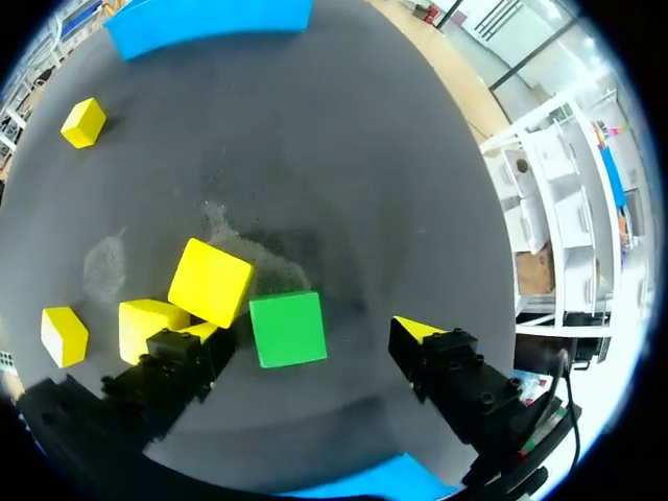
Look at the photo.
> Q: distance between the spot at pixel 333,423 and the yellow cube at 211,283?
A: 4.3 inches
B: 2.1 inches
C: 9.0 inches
A
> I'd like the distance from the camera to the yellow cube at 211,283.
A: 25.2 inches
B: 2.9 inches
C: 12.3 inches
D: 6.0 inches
B
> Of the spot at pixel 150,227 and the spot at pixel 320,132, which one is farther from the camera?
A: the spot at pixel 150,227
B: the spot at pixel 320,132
B
